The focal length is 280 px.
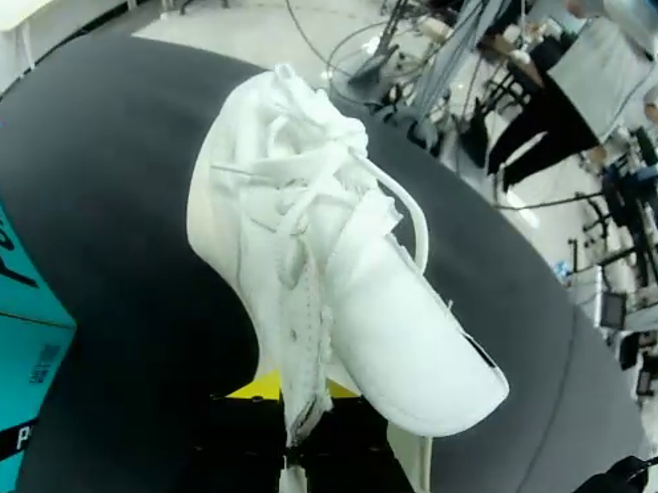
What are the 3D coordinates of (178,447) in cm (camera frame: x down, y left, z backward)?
(16.5, 11.8, -16.2)

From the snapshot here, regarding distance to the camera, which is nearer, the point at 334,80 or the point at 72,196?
the point at 72,196

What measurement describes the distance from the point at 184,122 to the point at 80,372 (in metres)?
0.287

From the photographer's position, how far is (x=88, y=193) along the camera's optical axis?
0.214 m

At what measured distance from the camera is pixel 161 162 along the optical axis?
24.6 cm

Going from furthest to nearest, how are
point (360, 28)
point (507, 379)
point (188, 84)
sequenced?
point (360, 28), point (188, 84), point (507, 379)

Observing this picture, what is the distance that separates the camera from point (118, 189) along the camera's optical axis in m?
0.225

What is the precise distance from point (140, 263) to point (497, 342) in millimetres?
378

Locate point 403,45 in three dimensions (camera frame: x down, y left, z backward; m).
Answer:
(-1.676, -0.675, -1.857)

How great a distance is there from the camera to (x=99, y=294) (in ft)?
0.612

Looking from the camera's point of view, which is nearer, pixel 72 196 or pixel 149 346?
pixel 149 346

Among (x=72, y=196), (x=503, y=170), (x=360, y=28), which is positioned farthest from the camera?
(x=360, y=28)

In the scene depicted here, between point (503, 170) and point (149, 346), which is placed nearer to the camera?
point (149, 346)

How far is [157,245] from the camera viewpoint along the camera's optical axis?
0.217 metres

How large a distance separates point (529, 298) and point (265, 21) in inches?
95.89

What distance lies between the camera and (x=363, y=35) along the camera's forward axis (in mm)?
1889

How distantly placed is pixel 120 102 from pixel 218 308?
0.315 m

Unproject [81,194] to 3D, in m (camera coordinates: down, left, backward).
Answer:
(-0.062, 0.262, -0.211)

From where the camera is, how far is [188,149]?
0.846 feet

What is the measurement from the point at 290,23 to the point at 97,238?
236.6cm

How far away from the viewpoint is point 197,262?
22.1 cm

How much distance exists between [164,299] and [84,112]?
0.315 metres

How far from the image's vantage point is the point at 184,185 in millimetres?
243
